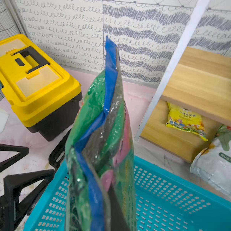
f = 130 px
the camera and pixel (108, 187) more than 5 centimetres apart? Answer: Yes
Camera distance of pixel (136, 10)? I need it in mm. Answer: 426
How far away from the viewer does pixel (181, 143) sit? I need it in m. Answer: 0.411
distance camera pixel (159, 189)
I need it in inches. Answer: 12.6
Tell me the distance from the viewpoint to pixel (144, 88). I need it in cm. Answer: 59.0
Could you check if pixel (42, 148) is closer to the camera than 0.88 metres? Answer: Yes
